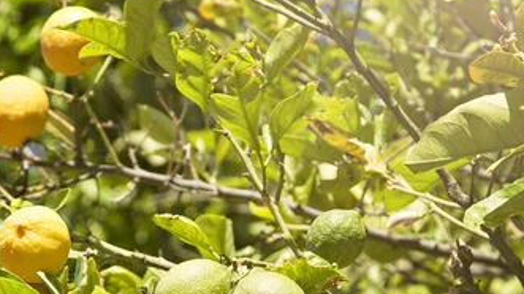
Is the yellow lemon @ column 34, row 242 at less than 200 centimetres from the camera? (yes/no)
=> yes
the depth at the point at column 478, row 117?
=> 111.6 centimetres
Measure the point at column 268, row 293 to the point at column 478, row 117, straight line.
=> 21.1 centimetres
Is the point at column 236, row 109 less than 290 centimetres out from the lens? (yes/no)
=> yes
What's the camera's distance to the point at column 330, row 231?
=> 122.8 centimetres
